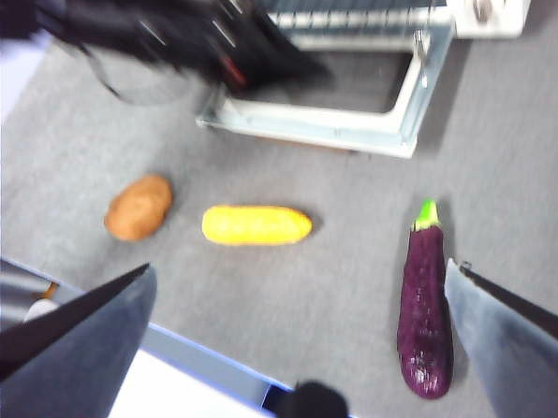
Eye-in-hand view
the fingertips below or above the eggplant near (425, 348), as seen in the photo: above
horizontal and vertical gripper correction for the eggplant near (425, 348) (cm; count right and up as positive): [9.6, -16.9]
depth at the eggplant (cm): 34.3
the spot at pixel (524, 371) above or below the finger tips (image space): below
